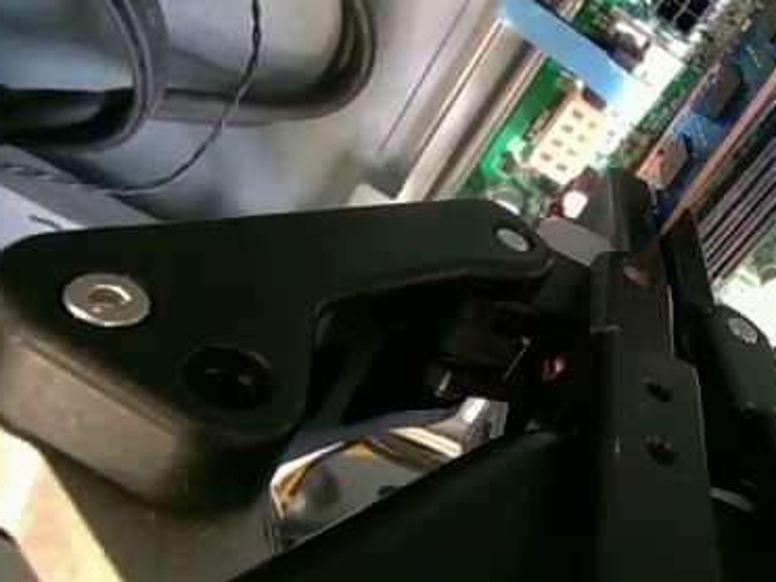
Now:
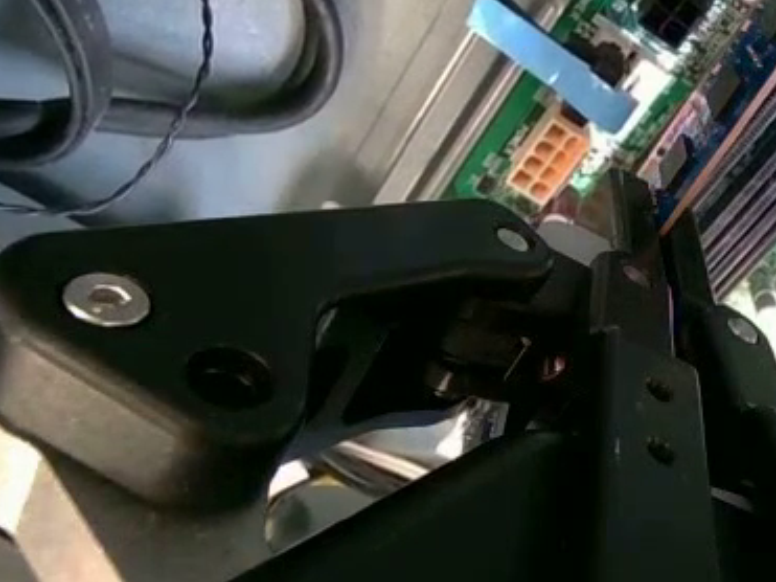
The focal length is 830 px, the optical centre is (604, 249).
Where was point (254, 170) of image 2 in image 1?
[295, 154]
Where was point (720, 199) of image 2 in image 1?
[728, 178]
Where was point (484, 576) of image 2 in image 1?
on the gripper
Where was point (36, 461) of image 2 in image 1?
on the gripper
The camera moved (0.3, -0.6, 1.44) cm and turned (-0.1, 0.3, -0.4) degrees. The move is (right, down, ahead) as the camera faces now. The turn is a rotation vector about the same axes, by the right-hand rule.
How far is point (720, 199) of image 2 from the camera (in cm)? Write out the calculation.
Same point in image 1: (728, 178)
Lens distortion: small
With the camera's turn undone = (728, 178) rotated by (0.1, -0.3, 0.4) degrees = (724, 177)
Shift in y = 177 − 199 = -22 px
Pixels from centre = 177 − 249 = -72 px
Depth = (focal length × move down − pixels from centre × move ahead) / shift = (830 × (-0.6) − (-72) × 1.44) / (-22) = (-498 − (-103.68)) / (-22) = -394.32 / (-22) = 17.9 cm
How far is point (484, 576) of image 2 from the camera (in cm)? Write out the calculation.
Same point in image 1: it moves with the camera, so can't triangulate
Estimated depth ≈ 6.8 cm
